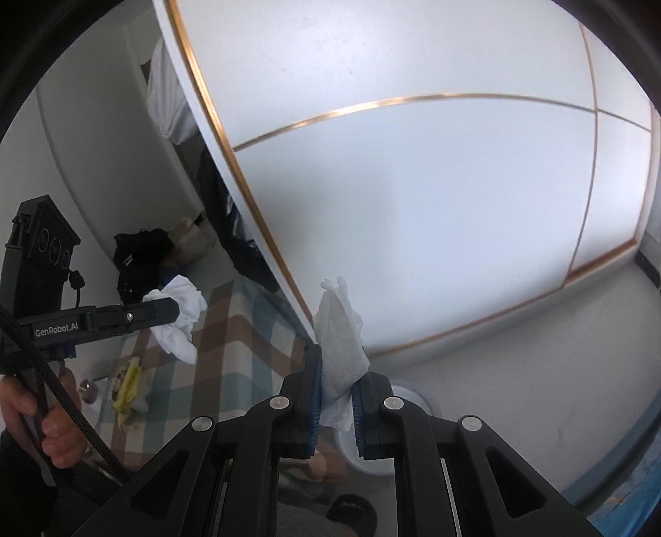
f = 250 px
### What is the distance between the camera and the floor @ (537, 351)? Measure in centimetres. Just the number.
60.0

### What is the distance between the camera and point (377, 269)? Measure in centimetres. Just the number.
46.1

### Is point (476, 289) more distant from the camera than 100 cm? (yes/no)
no

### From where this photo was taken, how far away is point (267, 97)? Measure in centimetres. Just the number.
25.1

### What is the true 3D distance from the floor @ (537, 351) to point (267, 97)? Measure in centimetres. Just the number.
91.9

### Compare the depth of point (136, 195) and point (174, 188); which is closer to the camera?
point (136, 195)

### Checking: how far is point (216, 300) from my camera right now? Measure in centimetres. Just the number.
49.3

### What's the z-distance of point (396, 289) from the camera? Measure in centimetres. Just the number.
49.9

